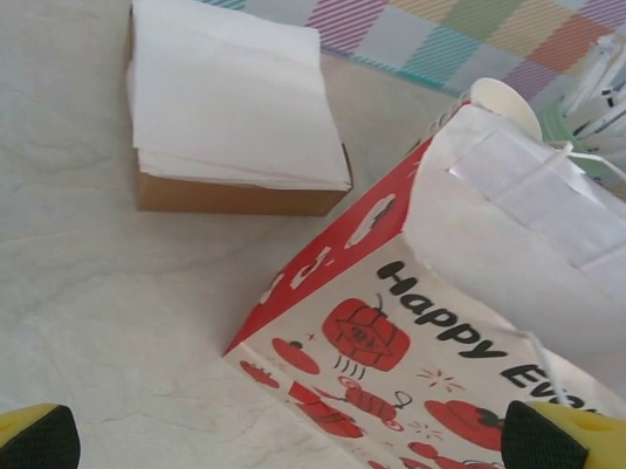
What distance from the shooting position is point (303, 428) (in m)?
0.397

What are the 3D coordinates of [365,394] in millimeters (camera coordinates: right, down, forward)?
(34, 103, 294)

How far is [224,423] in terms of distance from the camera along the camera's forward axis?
1.204 feet

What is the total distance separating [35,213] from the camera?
14.56 inches

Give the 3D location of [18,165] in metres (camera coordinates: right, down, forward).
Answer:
(-0.254, -0.060, 0.381)

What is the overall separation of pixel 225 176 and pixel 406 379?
0.237m

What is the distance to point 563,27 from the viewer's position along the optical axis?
70.3 centimetres

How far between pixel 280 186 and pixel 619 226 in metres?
0.263

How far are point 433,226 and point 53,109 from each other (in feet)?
1.175

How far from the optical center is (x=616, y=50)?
0.524m

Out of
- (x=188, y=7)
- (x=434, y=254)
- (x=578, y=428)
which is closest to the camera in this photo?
(x=578, y=428)

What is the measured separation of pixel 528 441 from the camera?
3.32 inches

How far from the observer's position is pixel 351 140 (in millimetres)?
593

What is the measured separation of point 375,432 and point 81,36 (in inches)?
18.68

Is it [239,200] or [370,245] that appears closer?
[370,245]

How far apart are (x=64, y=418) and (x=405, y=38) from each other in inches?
27.58

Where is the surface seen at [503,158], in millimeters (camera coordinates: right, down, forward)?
(110, -44, 274)

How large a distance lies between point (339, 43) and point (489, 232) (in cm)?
45.6

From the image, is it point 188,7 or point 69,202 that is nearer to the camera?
point 69,202

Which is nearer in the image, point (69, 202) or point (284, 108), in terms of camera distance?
point (69, 202)

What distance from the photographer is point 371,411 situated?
0.311 m

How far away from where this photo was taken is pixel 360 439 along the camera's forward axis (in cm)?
36.6

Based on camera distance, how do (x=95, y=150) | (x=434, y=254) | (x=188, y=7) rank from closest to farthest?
1. (x=434, y=254)
2. (x=95, y=150)
3. (x=188, y=7)
